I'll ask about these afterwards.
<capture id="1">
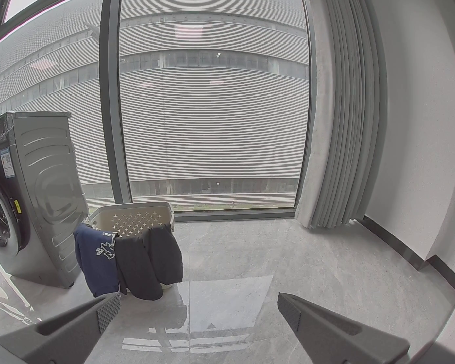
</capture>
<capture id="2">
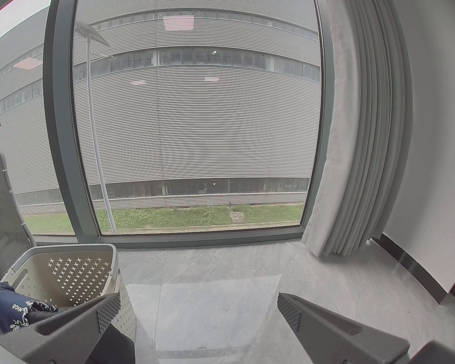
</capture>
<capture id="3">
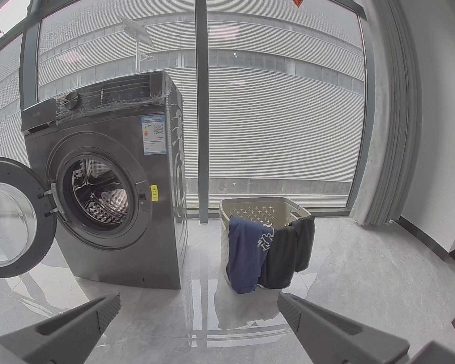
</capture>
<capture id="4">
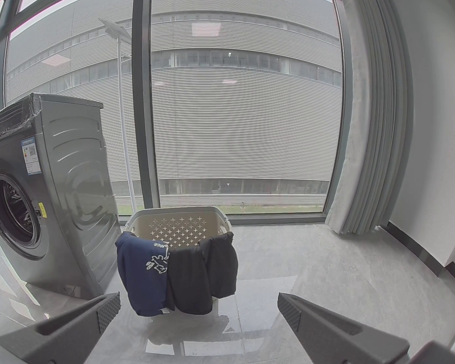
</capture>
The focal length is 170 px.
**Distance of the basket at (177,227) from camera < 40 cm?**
No.

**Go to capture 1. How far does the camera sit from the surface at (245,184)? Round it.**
Maybe 140 cm.

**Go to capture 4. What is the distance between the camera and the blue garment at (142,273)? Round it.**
Roughly 42 cm from the viewpoint.

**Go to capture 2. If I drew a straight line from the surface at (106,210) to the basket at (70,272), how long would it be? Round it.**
~54 cm

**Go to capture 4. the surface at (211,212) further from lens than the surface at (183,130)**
No.

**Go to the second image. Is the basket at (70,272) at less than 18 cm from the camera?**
No.

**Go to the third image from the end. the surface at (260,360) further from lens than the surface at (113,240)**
No.

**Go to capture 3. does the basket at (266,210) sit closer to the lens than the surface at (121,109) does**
No.

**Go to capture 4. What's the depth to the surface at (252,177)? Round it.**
Maybe 129 cm.

